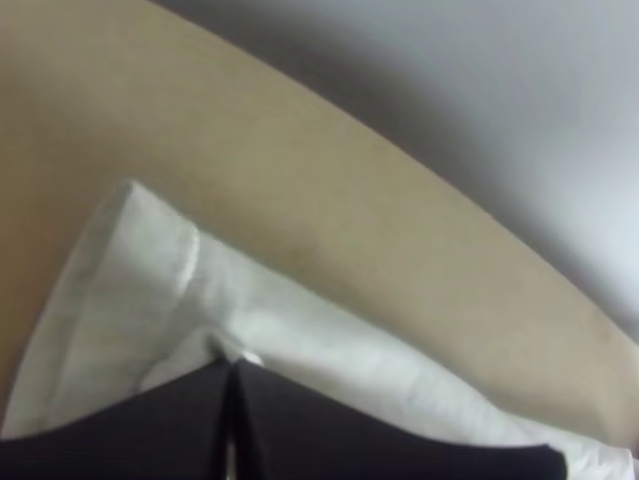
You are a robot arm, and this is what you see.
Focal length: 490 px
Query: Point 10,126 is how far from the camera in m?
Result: About 0.122 m.
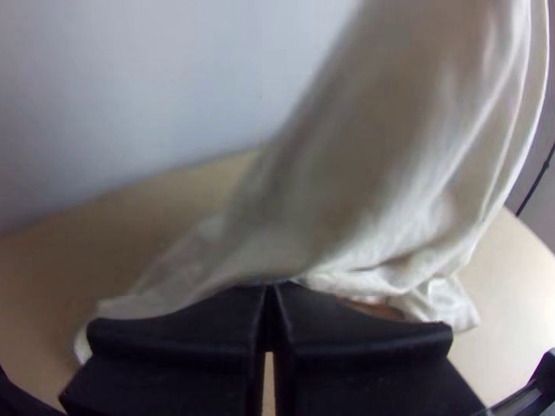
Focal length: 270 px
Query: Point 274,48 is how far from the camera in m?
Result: About 0.470 m.
